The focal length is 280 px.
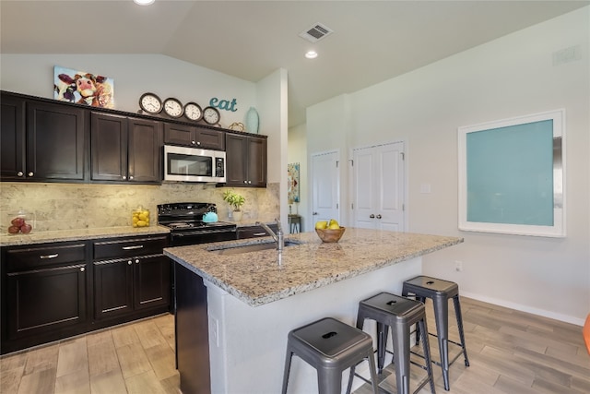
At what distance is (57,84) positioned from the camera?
9.68 ft

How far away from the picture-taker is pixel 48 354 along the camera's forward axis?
2287mm

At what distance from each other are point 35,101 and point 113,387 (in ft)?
8.57

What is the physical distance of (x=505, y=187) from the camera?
319cm

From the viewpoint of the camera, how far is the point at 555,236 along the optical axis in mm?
2830

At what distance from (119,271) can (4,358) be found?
973 mm

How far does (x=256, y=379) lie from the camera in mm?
1385

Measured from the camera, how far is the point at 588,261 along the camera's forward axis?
2684mm

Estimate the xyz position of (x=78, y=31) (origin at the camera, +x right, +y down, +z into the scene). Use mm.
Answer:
(-2095, -1599, 2674)

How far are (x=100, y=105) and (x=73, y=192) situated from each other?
3.34 ft

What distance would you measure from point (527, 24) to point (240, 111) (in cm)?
371

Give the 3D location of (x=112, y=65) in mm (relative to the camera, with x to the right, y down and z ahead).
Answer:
(-2187, -1573, 3314)

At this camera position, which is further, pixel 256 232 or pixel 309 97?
pixel 309 97

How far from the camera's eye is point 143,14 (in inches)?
105

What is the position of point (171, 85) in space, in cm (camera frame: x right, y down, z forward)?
(-169, -152, 376)

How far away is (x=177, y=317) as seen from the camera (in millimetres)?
1830

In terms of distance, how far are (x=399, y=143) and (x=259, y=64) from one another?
2.36 m

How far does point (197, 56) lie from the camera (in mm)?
3715

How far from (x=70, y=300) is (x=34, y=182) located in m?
1.17

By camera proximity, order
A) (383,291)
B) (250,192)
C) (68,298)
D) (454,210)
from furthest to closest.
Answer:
(250,192) > (454,210) > (68,298) > (383,291)

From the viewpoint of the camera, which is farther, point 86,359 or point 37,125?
point 37,125

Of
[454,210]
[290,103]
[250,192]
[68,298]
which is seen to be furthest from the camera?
[290,103]

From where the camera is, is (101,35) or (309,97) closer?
(101,35)
